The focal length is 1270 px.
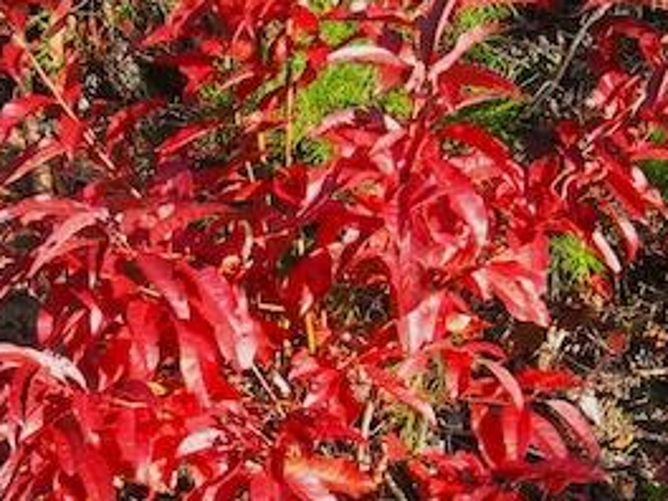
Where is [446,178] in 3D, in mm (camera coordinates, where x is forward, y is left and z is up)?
(1670, -145, 92)

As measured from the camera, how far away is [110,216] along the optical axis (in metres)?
1.66

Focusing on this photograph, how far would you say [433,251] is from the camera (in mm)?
1805

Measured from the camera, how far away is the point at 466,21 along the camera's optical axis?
2.87 meters

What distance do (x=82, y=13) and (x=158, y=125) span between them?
1.82ft

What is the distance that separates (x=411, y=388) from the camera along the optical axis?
2136mm

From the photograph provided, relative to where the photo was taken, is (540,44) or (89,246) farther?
(540,44)

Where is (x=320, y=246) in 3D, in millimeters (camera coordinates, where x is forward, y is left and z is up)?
(1995, 23, 5)

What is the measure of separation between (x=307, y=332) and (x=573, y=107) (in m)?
1.19

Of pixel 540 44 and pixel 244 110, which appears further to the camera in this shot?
pixel 540 44

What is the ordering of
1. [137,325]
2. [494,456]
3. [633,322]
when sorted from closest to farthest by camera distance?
1. [137,325]
2. [494,456]
3. [633,322]

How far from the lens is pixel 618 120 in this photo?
77.6 inches

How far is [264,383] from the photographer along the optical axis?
6.99 ft

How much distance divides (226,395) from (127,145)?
26.9 inches

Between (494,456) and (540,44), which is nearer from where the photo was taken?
(494,456)

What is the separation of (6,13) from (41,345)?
1.71 feet

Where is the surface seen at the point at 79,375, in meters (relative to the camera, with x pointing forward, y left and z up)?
(1.69, 0.34, -0.17)

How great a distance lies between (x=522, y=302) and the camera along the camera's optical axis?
1.93 metres

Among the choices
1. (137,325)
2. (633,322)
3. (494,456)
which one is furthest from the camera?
(633,322)

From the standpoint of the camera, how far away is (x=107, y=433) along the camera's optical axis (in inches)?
69.7

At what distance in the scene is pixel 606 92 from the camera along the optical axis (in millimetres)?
2025

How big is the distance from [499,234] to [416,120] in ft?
1.50

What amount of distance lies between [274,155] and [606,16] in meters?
0.90
